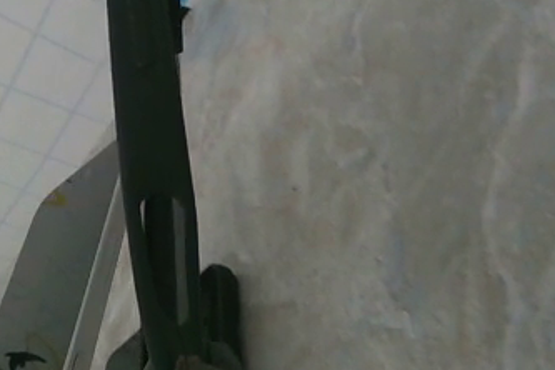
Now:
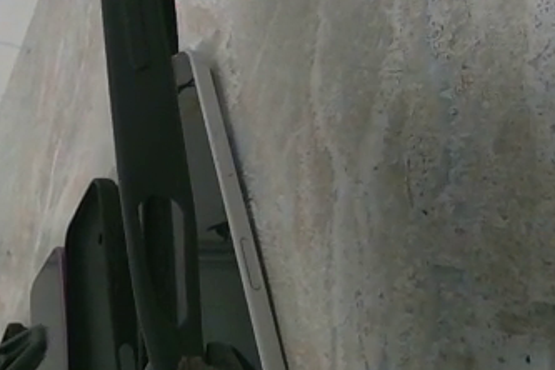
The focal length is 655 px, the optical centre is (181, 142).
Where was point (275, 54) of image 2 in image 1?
[442, 183]
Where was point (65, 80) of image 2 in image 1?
hidden
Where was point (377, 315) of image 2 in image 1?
out of view
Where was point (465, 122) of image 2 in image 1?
out of view
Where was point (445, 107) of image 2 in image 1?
out of view
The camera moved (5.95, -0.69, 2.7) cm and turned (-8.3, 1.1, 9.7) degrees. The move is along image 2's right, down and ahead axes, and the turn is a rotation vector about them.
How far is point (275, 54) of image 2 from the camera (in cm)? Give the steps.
Match in image 1: (442, 183)
Lens distortion: small
Corrected for the turn = (442, 183) rotated by (8.3, -1.1, -9.7) degrees = (424, 45)
Parallax in x = 424 - 275 = 149 px
Pixels from centre = 424 - 181 = 243 px
Depth = (focal length * move right - pixels from centre * move ahead) / parallax = (655 * 5.95 - 243 * 2.7) / 149 = (3897.25 - 656.1) / 149 = 3241.15 / 149 = 21.8 cm
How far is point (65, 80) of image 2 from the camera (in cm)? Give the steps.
Match in image 1: hidden, so can't triangulate
Depth: about 46.4 cm
